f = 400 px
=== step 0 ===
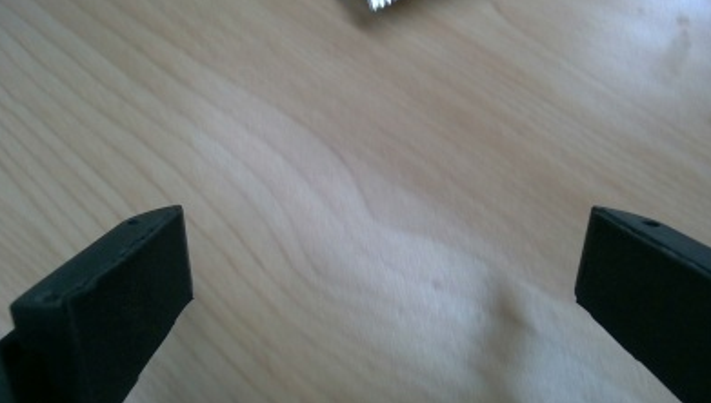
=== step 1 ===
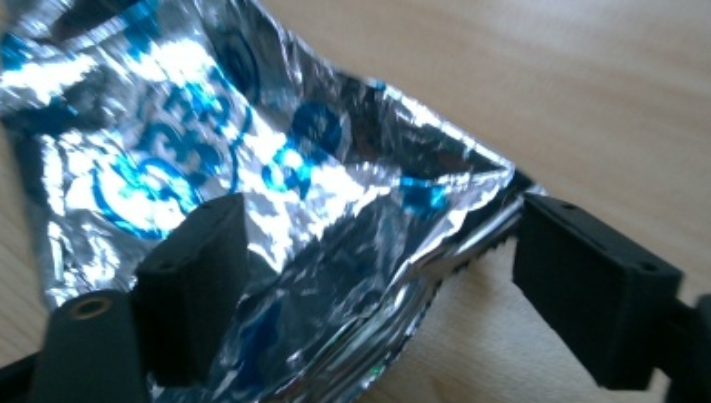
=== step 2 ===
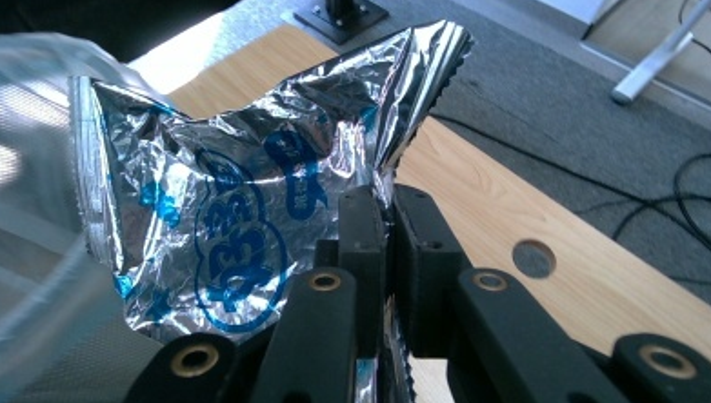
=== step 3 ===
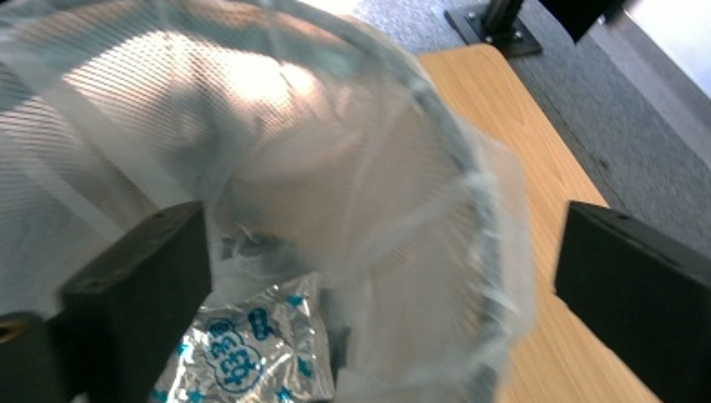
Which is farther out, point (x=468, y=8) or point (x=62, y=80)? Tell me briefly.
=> Point (x=468, y=8) is the more distant one.
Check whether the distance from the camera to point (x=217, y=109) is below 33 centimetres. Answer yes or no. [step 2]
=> No
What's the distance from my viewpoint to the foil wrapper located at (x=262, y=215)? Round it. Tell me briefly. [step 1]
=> 12 centimetres or so.
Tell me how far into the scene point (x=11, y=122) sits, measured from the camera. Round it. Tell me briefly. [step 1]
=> Roughly 12 centimetres from the viewpoint.
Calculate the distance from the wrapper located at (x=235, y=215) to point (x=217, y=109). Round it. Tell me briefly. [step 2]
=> It comes to 50 centimetres.
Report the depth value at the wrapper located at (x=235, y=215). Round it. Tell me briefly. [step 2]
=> Depth: 15 centimetres.
